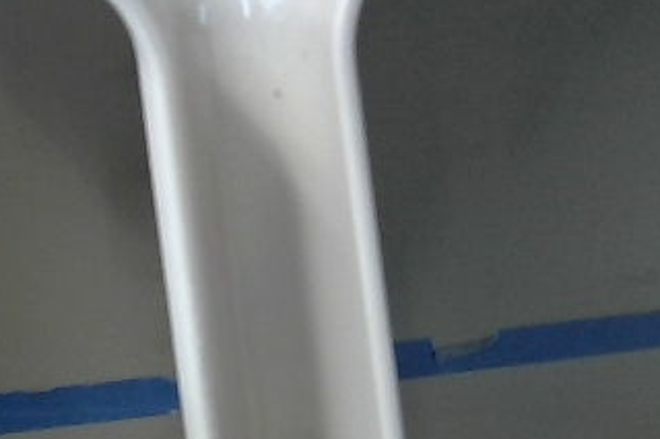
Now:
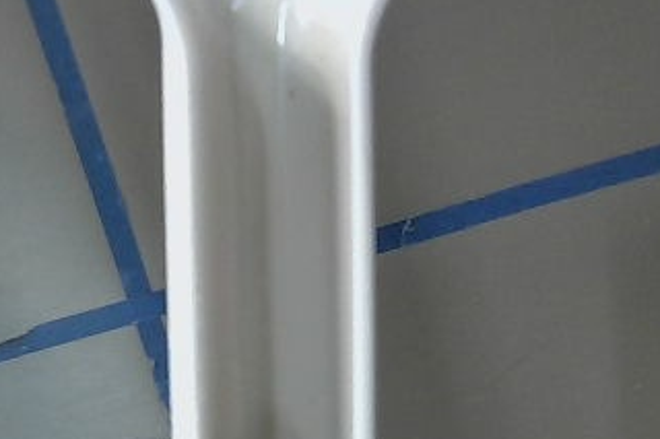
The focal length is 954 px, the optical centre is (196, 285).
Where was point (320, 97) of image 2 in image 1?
moved
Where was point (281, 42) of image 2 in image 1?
moved
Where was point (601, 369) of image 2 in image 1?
out of view
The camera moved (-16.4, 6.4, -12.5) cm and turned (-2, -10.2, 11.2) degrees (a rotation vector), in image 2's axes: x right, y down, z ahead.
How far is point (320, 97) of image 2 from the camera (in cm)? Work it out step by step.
Match in image 1: it moved, so can't triangulate
Estimated depth ≈ 14.2 cm
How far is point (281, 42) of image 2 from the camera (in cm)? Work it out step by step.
Match in image 1: it moved, so can't triangulate
Estimated depth ≈ 14.3 cm
